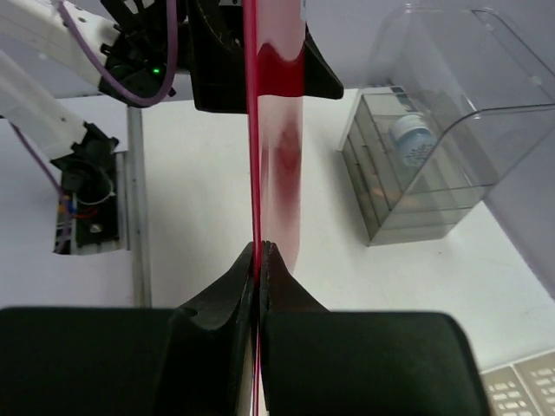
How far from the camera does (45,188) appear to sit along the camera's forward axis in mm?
629

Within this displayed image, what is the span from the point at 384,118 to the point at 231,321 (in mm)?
635

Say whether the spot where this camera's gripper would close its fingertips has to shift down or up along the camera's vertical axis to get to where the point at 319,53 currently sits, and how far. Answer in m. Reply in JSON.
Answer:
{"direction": "up", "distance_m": 0.175}

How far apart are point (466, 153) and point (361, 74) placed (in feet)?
1.961

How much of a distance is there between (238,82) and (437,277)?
52.2 centimetres

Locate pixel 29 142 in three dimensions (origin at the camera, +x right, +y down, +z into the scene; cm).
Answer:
(-46.8, -13.3, 63.4)

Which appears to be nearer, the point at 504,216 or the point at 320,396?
the point at 320,396

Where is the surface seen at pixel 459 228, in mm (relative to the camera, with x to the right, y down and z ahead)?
(372, 31, 692)

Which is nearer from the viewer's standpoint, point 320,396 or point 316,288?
point 320,396

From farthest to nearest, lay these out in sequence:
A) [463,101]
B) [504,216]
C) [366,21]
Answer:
[366,21] → [504,216] → [463,101]

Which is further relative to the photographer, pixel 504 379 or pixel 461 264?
pixel 461 264

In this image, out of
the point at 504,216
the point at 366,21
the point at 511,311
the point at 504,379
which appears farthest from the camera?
the point at 366,21

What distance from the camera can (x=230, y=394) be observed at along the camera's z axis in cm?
6.5

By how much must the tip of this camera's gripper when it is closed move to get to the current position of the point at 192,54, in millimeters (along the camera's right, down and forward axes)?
(-65, -151, 135)

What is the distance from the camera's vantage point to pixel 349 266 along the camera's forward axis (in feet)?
2.018

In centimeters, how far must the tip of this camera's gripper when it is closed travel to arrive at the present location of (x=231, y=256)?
45.2

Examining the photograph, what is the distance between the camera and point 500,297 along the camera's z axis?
2.005 ft

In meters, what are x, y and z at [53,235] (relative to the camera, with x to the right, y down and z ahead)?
(-0.387, 0.038, 0.579)

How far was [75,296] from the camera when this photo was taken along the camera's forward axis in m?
0.525

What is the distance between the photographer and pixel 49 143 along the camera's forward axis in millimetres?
493

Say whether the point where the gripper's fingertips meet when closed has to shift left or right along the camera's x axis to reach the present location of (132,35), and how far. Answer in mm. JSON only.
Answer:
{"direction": "left", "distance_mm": 147}

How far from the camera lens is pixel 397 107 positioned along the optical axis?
636 mm

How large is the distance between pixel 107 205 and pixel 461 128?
579 millimetres

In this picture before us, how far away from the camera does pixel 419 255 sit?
64.4 centimetres

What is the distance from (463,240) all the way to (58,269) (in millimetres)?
741

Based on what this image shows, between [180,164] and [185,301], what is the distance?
29.5 centimetres

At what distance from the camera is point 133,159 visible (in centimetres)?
69.2
